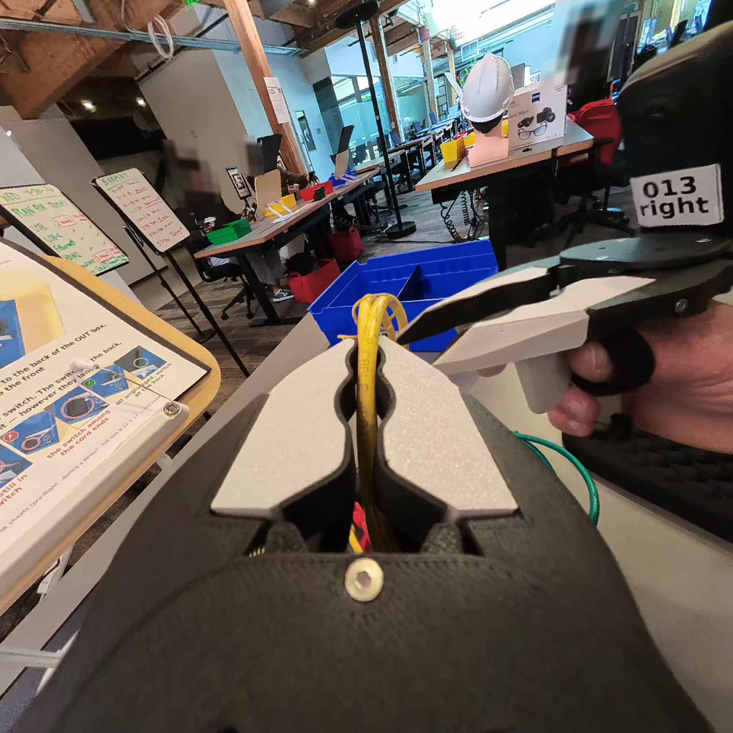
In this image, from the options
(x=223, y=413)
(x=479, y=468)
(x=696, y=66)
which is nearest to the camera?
(x=479, y=468)

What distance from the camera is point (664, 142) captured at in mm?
147

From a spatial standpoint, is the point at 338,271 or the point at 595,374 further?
the point at 338,271

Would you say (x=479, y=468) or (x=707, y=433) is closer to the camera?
(x=479, y=468)

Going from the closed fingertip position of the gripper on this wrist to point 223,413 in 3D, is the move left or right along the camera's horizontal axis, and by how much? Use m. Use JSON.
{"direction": "left", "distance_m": 0.259}

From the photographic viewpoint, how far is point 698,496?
237 mm

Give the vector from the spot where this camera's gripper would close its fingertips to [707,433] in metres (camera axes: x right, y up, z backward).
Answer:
(0.182, -0.046, -0.022)

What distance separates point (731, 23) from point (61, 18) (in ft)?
20.538

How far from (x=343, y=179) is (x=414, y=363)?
3.902 m

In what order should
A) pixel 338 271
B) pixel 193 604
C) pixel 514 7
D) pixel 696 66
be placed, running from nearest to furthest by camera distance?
pixel 193 604 → pixel 696 66 → pixel 338 271 → pixel 514 7

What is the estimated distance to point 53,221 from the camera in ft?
3.452

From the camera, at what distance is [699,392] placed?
0.504 feet

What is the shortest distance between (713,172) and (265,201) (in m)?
2.777

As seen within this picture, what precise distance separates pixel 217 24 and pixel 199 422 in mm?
6316

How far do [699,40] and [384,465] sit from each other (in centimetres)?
21.0

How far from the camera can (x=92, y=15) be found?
3736 millimetres

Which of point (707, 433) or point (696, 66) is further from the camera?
point (707, 433)

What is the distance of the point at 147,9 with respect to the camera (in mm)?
3578

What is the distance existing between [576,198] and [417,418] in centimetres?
341.3

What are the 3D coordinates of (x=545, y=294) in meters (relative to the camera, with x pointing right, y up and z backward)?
(0.104, 0.042, -0.179)

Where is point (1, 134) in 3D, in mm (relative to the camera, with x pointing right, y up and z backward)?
(-3625, 2306, -3053)

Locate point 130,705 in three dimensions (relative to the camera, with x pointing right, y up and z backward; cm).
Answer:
(-2.9, -4.2, -3.8)

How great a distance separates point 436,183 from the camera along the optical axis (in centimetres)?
153.6

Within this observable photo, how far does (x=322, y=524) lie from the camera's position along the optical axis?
7.4 cm

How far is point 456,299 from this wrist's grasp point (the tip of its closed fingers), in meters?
0.067

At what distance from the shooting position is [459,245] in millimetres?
574

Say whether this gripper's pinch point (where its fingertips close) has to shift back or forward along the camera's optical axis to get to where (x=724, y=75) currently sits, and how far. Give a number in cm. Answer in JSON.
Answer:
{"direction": "back", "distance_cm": 2.3}
